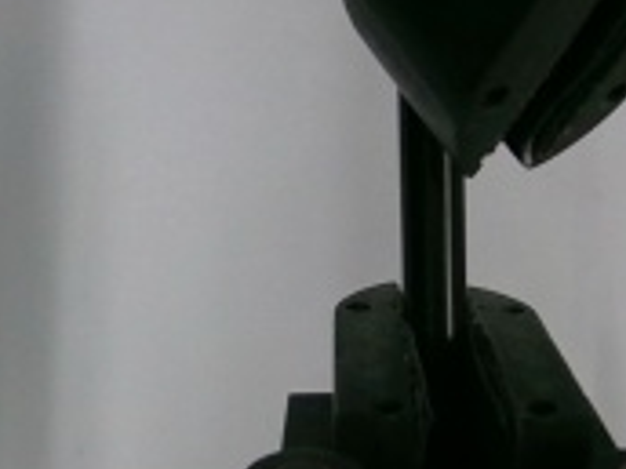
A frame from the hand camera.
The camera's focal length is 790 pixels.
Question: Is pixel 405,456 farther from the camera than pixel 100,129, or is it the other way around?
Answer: Pixel 100,129

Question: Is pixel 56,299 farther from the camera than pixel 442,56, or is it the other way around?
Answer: Pixel 56,299

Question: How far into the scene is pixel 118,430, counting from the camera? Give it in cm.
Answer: 17.2 centimeters

